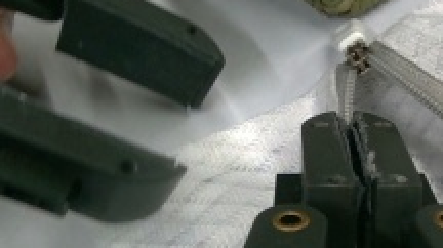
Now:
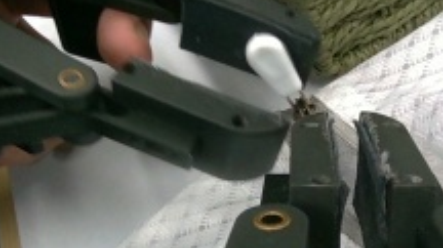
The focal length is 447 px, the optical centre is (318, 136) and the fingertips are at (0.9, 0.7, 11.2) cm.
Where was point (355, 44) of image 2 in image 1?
out of view
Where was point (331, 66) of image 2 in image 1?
[341, 0]
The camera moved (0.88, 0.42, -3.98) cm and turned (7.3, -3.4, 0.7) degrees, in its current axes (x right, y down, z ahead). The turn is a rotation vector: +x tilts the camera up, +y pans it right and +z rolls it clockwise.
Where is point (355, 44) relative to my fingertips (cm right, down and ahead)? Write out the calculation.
Same point in image 1: out of view, so can't triangulate
Depth ≈ 17.3 cm
Right of the camera = (x − centre x) × depth / focal length = (355 − 318) × 17.3 / 447 = 1.4 cm
Down from the camera = (y − centre y) × depth / focal length = (44 − 136) × 17.3 / 447 = -3.6 cm
Offset = (right, down, depth) − fingertips = (1.4, -3.6, 17.3) − (0.9, 0.7, 11.2) = (0.5, -4.3, 6.1) cm
Would the fingertips close on that exact spot? no
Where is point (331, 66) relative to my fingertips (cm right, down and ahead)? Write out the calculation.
Same point in image 1: (341, 0)
Lens distortion: small
Corrected for the turn = (341, 0) rotated by (-7.3, 3.4, -0.7) degrees = (365, 59)
Parallax in x = 365 − 331 = 34 px
Pixels from centre = 365 − 318 = 47 px
Depth = (focal length × move right − pixels from centre × move ahead) / parallax = (447 × 0.88 − 47 × (-3.98)) / 34 = (393.36 − (-187.06)) / 34 = 580.42 / 34 = 17.1 cm
Right of the camera = (x − centre x) × depth / focal length = (331 − 318) × 17.1 / 447 = 0.5 cm
Down from the camera = (y − centre y) × depth / focal length = (66 − 136) × 17.1 / 447 = -2.7 cm
Offset = (right, down, depth) − fingertips = (0.5, -2.7, 17.1) − (0.9, 0.7, 11.2) = (-0.4, -3.4, 5.9) cm
Would the fingertips close on that exact spot? no
